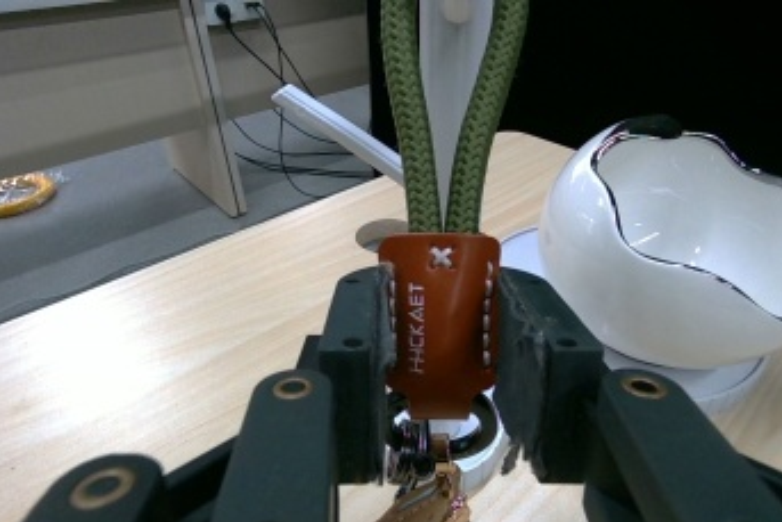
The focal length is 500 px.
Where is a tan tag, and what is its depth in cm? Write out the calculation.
Position in the image: (443, 299)
Edges: (440, 233), (440, 418)
Size in pixels = 418 - 233 = 185 px
Real size ≈ 3.7 cm
Depth = focal length * real size / size in pixels = 500 * 3.7 / 185 = 10.0 cm
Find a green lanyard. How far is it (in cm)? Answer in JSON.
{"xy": [427, 176], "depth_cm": 10.3}
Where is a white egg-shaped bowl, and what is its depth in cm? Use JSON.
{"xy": [669, 210], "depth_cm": 28.3}
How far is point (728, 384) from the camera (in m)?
0.25
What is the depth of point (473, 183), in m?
0.10
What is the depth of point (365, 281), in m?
0.10
